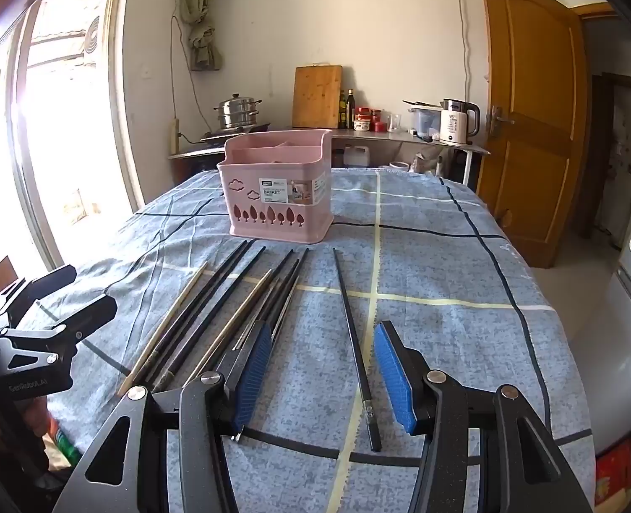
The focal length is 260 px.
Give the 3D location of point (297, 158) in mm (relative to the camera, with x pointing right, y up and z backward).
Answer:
(-24, 132, -330)

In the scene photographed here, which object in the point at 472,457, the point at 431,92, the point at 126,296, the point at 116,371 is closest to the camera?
the point at 472,457

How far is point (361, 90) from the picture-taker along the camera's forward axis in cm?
137.4

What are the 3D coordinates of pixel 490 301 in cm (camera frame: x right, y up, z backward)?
(18.6, -4.6, -22.6)

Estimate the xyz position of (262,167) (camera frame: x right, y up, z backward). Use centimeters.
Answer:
(-6.6, 11.0, -30.2)

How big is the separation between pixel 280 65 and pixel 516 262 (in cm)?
176.8

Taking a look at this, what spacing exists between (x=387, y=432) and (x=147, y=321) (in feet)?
0.810

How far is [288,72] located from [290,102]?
0.221 m

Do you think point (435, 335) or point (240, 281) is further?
point (240, 281)

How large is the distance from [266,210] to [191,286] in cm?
13.9

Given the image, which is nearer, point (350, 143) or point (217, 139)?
point (217, 139)

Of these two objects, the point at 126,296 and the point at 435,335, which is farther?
the point at 126,296

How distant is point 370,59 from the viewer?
4.080 feet

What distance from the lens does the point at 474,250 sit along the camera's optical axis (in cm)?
30.5

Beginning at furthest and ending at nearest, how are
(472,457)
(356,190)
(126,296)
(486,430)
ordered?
(356,190), (126,296), (472,457), (486,430)

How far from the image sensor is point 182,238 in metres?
0.364

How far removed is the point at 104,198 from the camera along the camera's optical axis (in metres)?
1.280

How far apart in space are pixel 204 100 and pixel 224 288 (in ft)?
6.095

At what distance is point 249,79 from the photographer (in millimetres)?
1453

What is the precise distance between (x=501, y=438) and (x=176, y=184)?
1795mm

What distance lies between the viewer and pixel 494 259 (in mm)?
281

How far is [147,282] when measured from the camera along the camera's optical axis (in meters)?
0.282

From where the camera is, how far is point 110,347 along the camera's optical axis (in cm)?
19.2
